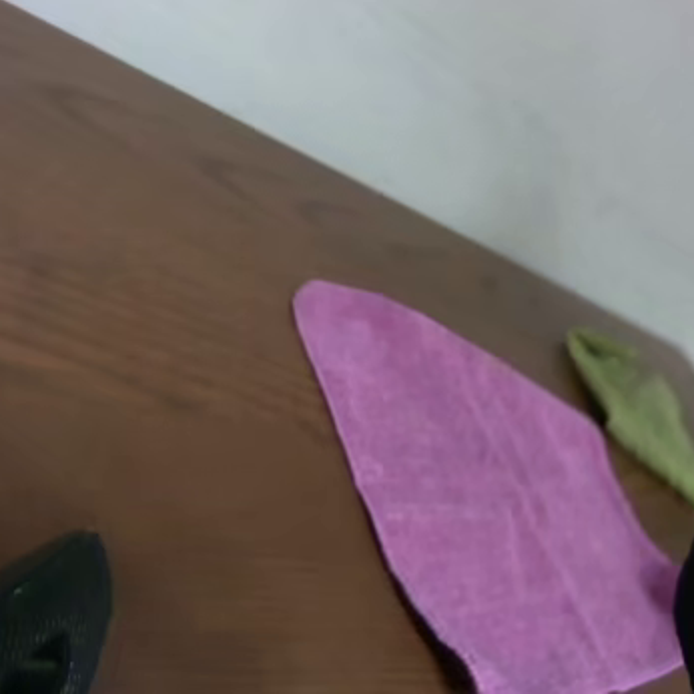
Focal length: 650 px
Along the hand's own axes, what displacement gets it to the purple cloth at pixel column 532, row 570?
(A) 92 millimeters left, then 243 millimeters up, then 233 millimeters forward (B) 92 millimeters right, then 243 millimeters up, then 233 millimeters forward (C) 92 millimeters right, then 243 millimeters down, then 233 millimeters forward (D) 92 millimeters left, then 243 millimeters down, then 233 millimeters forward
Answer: (C) 92 millimeters right, then 243 millimeters down, then 233 millimeters forward
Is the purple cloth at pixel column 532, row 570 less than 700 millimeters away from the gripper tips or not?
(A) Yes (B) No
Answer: (A) Yes
